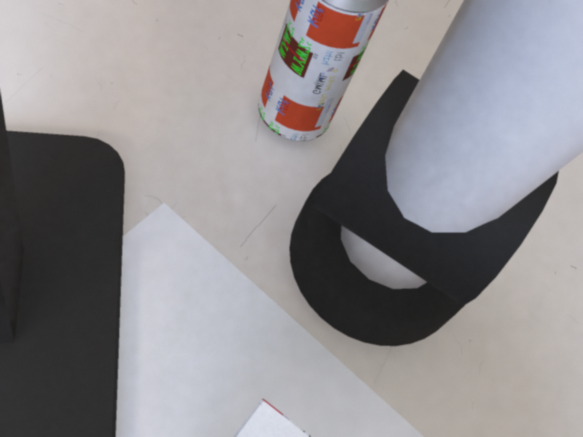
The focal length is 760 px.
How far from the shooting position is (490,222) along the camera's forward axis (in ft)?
1.204

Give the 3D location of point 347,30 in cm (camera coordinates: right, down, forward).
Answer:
(3.1, -10.6, 42.7)

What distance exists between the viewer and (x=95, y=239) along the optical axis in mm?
444

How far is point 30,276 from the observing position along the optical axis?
1.393 feet

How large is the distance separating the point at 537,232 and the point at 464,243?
0.188 m

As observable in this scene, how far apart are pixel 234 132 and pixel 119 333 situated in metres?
0.165

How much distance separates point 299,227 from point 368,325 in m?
0.071

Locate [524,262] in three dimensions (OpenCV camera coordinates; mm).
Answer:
(160, 30, 522)

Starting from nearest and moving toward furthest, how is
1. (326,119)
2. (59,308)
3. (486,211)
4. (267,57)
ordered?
(486,211)
(59,308)
(326,119)
(267,57)

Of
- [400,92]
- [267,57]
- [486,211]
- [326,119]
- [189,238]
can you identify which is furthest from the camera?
[267,57]

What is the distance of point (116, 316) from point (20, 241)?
6.7 cm

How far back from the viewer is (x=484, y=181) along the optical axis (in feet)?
0.979

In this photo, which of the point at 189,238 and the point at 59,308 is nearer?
the point at 59,308

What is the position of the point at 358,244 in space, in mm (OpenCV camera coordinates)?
(39, 15, 434)

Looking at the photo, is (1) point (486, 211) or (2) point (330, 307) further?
(2) point (330, 307)

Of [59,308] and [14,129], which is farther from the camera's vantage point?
[14,129]

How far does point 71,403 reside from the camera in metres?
0.397

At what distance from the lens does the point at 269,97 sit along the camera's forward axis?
1.647 ft

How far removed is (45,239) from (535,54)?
312 mm

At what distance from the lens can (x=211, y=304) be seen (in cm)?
45.3

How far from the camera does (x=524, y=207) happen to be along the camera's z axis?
367 millimetres

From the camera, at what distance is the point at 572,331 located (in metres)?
0.504

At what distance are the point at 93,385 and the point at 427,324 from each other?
0.191 meters
